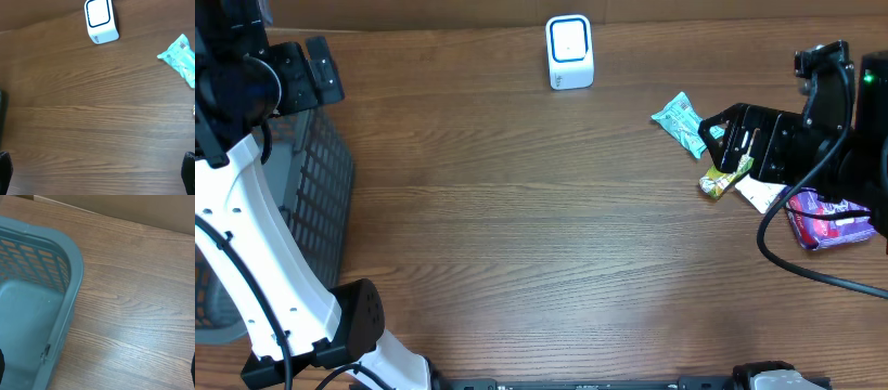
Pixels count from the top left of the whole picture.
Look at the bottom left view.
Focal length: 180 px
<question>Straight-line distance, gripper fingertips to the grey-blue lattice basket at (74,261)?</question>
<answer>17 cm in a straight line.</answer>
